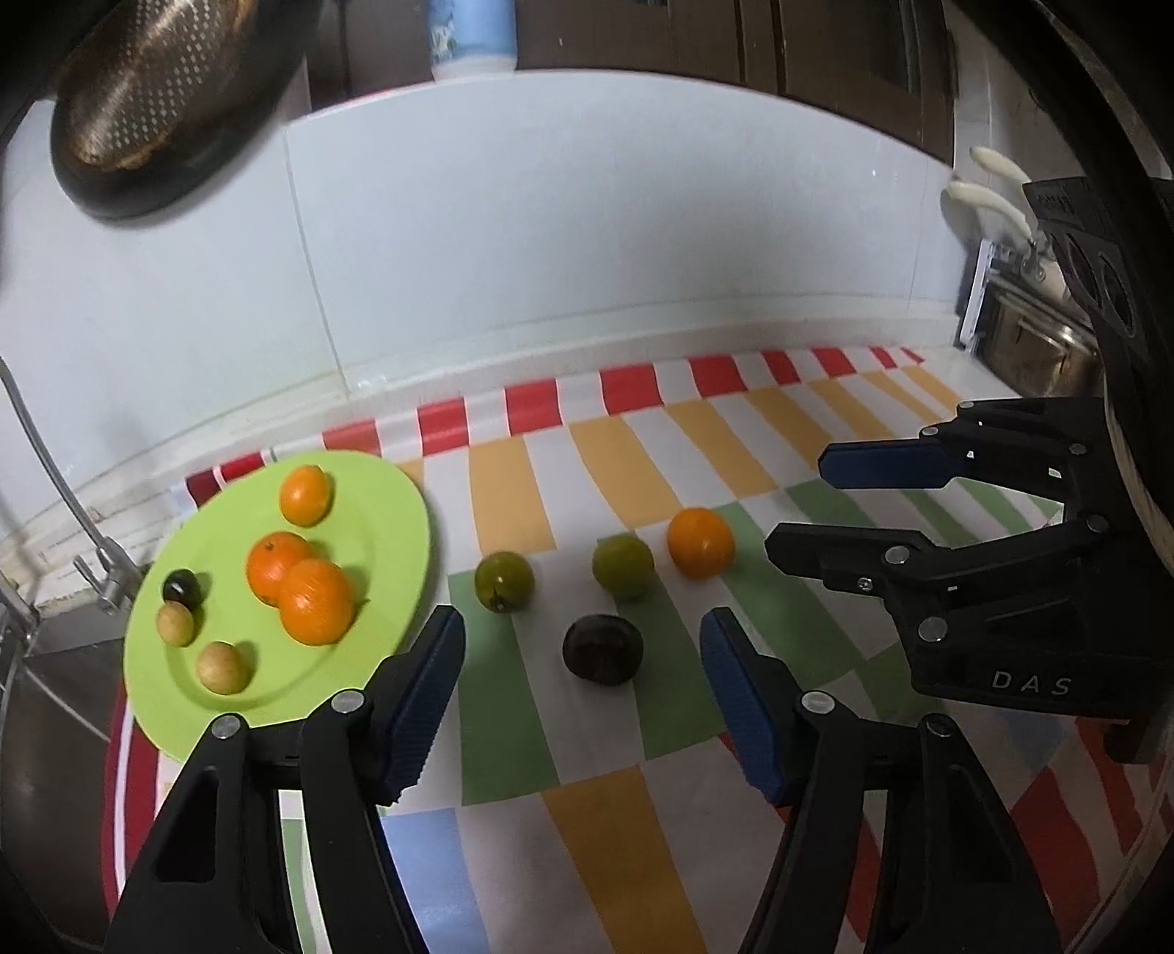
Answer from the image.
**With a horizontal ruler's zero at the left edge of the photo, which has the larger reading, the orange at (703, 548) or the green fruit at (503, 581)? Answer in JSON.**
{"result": "the orange"}

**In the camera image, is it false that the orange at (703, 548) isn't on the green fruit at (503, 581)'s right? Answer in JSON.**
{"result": "yes"}

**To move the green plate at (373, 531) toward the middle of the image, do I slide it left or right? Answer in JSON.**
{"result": "right"}

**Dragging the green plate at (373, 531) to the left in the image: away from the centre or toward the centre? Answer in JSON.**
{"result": "away from the centre"}

